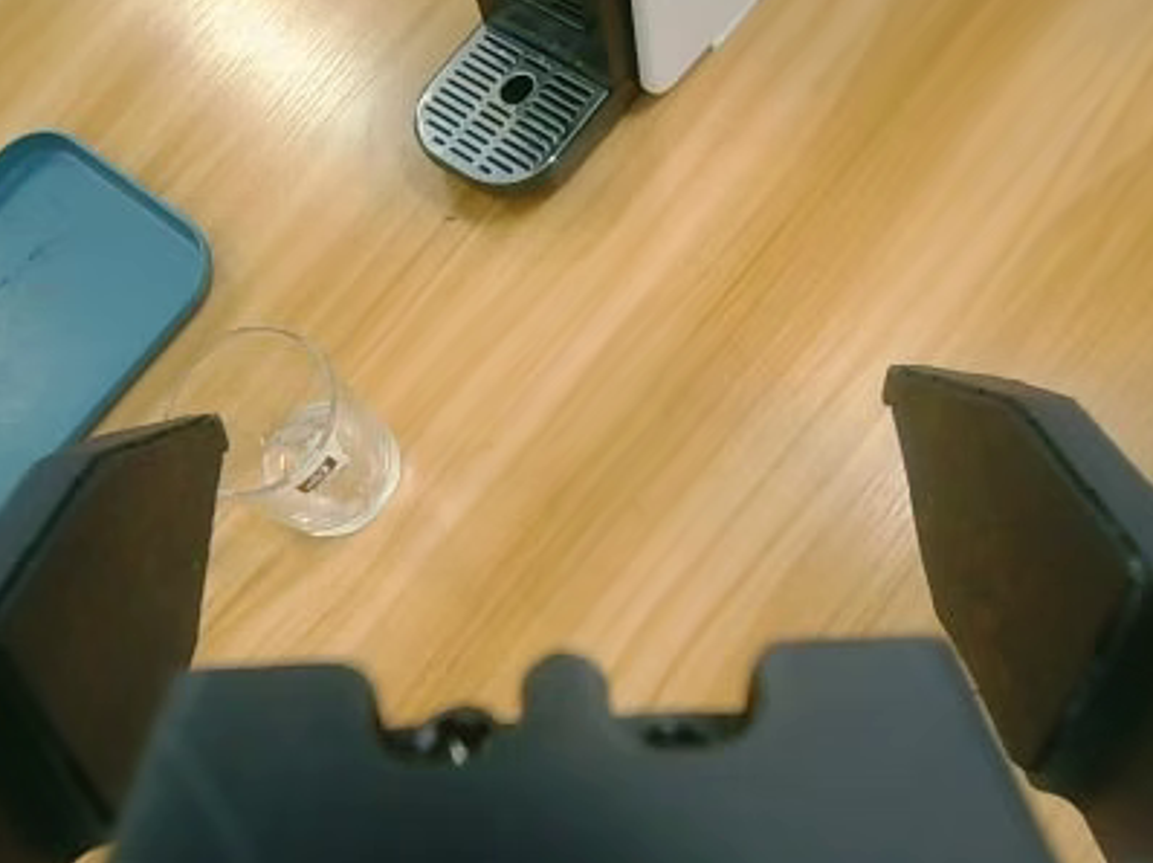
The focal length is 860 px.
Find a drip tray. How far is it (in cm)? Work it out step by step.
Pixel: (502, 111)
Endpoints: (457, 173), (544, 57)
Size in pixels = sqrt((544 - 457)^2 + (173 - 57)^2) = 145 px
Actual size ≈ 7.6 cm
Depth = focal length * actual size / size in pixels = 860 * 7.6 / 145 = 45.1 cm
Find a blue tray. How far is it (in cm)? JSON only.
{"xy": [53, 279], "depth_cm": 47.0}
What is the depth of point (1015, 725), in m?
0.090
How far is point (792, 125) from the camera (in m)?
0.424
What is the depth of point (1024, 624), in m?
0.089
